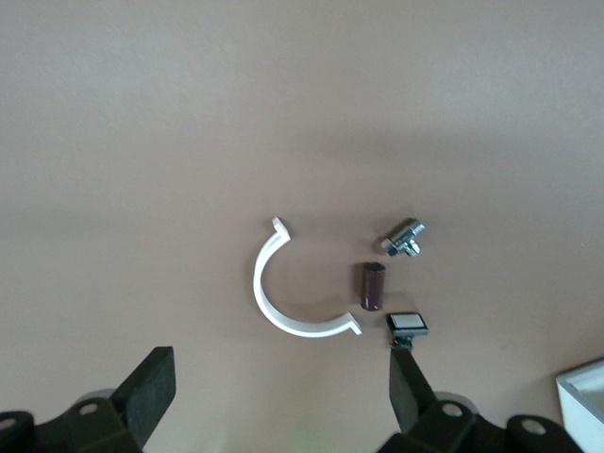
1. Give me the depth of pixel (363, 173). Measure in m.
0.457 m
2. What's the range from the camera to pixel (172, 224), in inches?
18.1 in
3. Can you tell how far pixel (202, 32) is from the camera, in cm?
39.3 cm
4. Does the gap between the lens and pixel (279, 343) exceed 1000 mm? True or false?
False
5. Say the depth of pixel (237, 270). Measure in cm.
48.7 cm
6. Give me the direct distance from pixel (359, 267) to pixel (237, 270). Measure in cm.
16.4 cm
